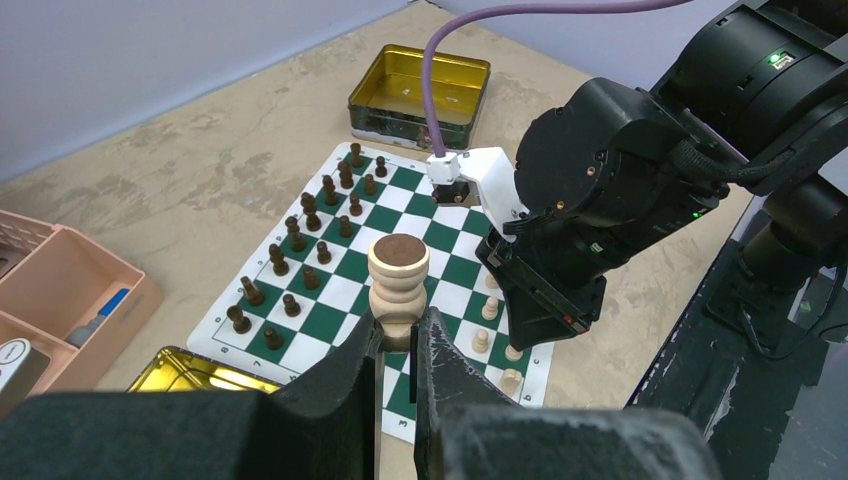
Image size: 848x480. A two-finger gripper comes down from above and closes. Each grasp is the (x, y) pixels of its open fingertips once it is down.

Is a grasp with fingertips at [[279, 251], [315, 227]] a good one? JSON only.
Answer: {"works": true}

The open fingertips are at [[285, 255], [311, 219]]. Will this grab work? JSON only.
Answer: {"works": false, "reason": "blocked"}

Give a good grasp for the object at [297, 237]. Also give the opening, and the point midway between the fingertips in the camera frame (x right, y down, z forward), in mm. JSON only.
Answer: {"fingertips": [[282, 231], [309, 246]], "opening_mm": 39, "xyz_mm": [-148, -6, 471]}

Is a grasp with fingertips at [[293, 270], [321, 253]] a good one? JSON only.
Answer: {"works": false, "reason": "finger_hits_object"}

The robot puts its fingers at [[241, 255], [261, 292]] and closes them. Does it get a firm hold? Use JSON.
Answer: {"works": false, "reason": "misses"}

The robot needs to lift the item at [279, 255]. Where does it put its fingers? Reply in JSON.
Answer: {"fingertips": [[260, 265], [299, 266]]}

